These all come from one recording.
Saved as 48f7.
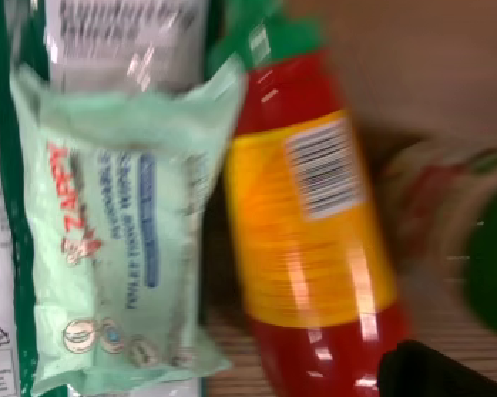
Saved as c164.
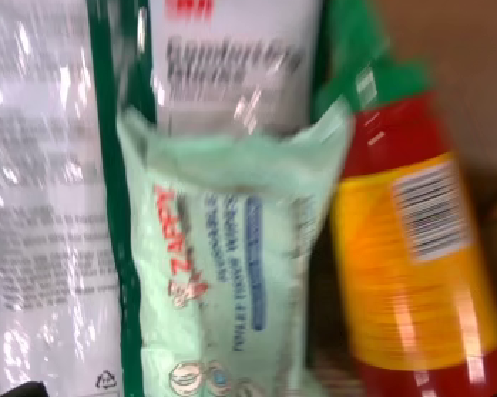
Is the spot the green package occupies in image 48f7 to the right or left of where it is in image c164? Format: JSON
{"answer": "left"}
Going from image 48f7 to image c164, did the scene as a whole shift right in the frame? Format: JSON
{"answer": "yes"}
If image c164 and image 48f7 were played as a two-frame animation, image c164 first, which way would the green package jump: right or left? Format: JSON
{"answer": "left"}
